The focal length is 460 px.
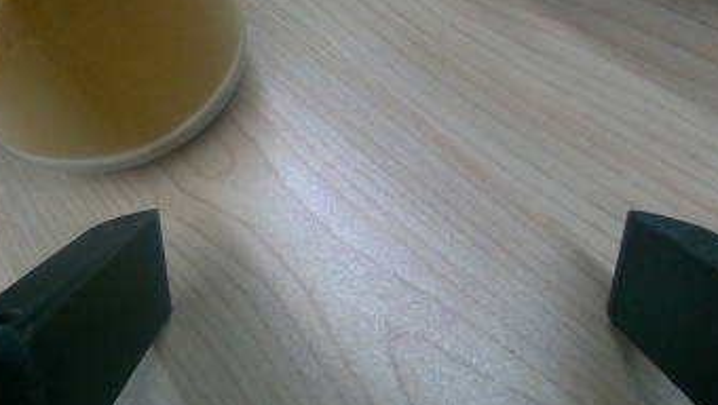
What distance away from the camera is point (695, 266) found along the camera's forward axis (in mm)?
58

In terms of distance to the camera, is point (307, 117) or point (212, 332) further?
point (307, 117)

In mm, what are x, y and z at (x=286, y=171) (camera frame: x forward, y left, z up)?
(96, 15, 6)

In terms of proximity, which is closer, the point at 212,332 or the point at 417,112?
the point at 212,332

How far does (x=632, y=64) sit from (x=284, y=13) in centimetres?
8.6

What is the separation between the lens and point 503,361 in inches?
3.10

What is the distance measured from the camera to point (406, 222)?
9.0 centimetres

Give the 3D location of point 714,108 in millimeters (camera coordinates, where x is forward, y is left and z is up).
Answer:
(103, -79, 21)

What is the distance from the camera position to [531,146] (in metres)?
0.098

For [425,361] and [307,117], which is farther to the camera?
[307,117]

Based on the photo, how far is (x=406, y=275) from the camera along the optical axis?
0.280 feet

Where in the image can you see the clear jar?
(79, 47)

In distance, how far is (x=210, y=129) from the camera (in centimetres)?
10.0

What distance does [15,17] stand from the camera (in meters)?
0.062

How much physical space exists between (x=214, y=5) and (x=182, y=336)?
0.061 meters

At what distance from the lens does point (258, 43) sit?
0.112m

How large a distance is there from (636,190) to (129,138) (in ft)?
0.328

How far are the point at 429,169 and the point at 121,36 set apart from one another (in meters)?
0.061
